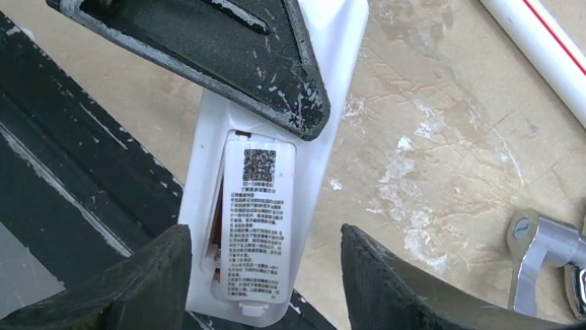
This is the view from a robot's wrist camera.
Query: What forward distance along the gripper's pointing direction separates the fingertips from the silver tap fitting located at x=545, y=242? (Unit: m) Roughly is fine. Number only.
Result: 0.06
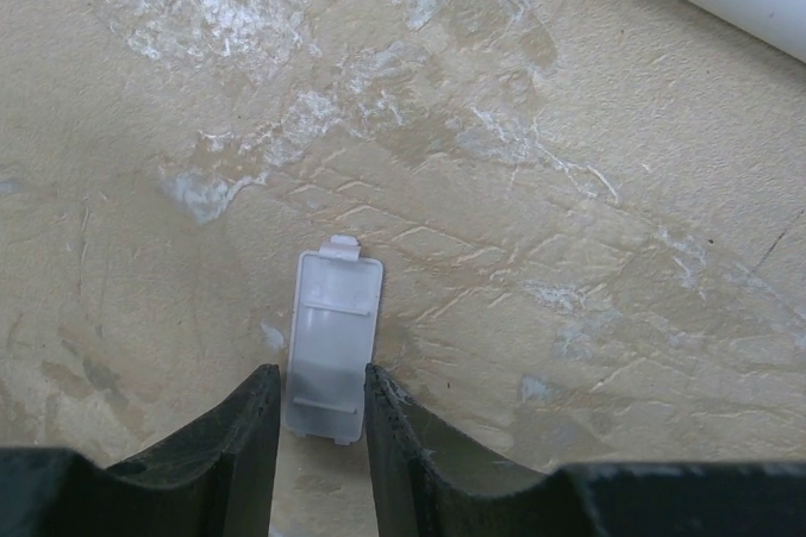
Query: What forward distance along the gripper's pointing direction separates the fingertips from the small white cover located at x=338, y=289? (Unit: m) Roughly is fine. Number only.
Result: 0.02
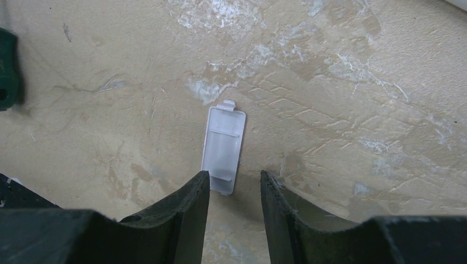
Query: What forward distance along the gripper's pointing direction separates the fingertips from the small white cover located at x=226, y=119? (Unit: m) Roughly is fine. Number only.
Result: 0.03
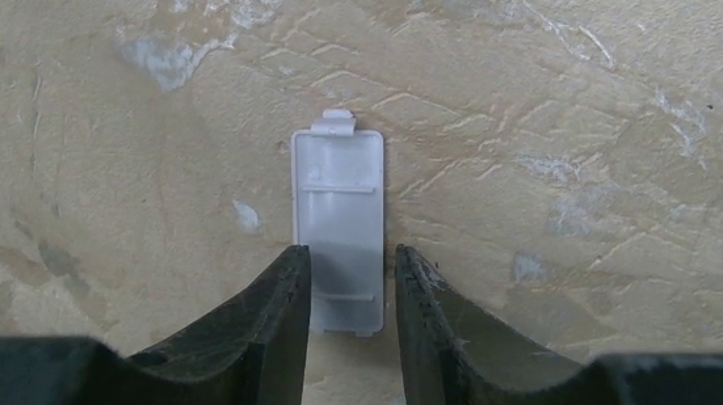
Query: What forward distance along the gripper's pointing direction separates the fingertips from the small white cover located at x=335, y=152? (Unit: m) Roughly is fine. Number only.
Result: 0.02
